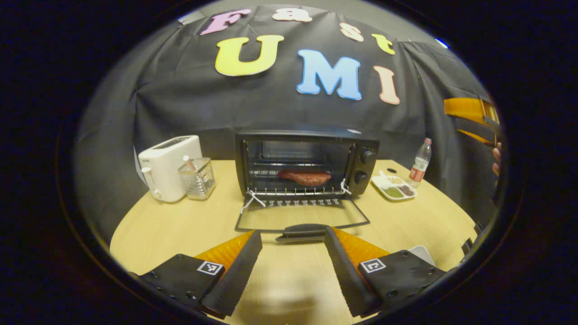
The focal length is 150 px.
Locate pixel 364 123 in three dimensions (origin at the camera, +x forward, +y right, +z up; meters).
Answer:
(0.684, 0.412, 0.266)

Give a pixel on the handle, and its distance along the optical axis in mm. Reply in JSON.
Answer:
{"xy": [301, 231], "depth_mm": 235}

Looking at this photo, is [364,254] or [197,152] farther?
[197,152]

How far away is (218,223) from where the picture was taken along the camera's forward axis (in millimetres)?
296

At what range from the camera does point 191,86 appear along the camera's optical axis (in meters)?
0.468

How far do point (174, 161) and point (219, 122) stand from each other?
0.344 metres

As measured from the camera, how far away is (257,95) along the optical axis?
1.877ft

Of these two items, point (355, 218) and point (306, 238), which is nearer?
point (306, 238)

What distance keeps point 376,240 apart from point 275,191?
1.004 feet

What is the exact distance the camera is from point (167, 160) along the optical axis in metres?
0.281

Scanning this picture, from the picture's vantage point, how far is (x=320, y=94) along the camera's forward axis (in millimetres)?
612

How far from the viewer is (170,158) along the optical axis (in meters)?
0.296

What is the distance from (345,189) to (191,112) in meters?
0.733

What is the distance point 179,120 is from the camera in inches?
20.64

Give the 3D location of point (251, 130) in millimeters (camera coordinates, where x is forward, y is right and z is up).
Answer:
(326, -90, 96)

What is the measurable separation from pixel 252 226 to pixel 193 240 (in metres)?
0.151

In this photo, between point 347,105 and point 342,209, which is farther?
point 347,105

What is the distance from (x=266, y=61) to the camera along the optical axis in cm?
50.1
